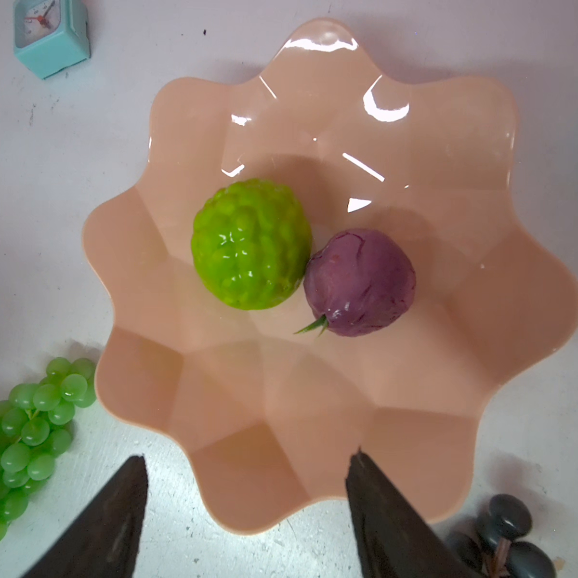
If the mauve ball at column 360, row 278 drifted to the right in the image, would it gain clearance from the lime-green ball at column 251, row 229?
yes
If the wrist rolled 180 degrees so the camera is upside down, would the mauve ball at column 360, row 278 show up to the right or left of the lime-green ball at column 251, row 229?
left
